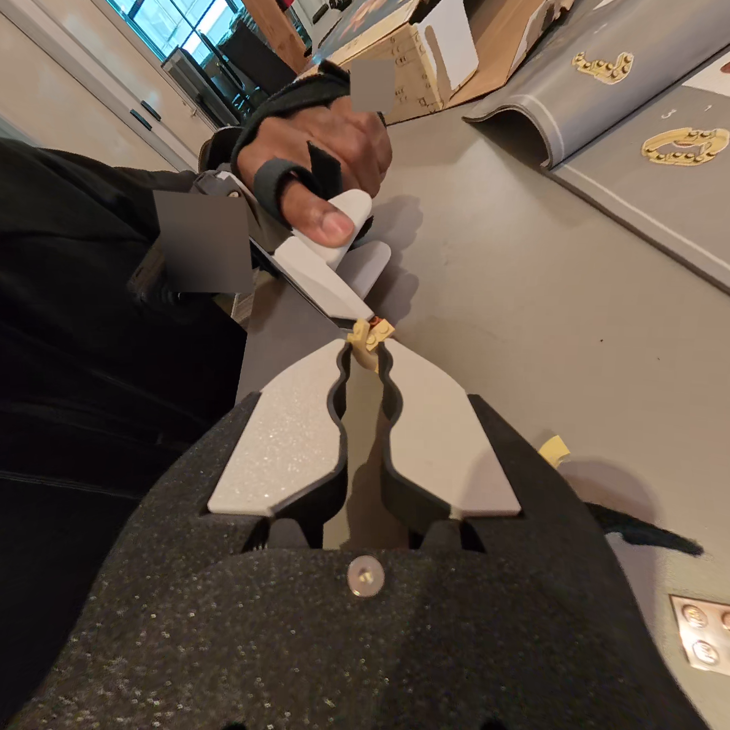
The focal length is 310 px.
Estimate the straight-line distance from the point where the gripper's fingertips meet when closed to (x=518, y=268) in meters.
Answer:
0.11

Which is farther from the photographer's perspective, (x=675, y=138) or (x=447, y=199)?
(x=447, y=199)

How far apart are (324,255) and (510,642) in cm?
14.8

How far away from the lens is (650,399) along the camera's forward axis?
119 millimetres

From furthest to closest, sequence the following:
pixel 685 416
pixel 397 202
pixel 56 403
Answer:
pixel 397 202, pixel 56 403, pixel 685 416

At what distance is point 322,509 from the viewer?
0.07 m

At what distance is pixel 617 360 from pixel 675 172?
103 millimetres

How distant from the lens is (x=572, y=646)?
1.69 inches

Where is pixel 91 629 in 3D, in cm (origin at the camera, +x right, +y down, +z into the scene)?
(-4.1, 4.0, 4.6)

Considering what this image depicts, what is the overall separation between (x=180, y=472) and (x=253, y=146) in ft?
0.62

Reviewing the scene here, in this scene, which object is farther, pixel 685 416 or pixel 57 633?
pixel 57 633

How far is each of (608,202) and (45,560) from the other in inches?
13.55

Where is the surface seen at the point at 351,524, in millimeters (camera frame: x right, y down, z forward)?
(-7, 87, 167)

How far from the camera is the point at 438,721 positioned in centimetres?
3.7

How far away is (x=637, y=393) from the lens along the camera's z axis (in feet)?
0.40

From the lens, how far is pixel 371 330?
0.15 m

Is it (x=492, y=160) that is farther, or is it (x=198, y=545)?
(x=492, y=160)

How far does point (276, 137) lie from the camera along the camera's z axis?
0.18 metres

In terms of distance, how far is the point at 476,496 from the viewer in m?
0.07

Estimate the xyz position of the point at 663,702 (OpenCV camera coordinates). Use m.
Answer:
(0.040, 0.045, 0.041)

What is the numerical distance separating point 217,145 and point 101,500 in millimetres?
507

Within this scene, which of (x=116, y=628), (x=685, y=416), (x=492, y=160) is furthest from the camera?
(x=492, y=160)

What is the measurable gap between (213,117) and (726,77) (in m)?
1.94

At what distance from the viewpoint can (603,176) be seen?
169 mm

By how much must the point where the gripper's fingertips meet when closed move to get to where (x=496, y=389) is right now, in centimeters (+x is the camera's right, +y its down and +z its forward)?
(6.7, 2.2, 1.1)

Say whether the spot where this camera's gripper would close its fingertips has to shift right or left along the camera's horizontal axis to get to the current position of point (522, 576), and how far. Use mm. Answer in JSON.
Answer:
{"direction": "right", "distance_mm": 26}

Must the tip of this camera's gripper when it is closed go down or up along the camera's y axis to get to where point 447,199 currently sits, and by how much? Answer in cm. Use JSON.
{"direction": "up", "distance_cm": 12.4}
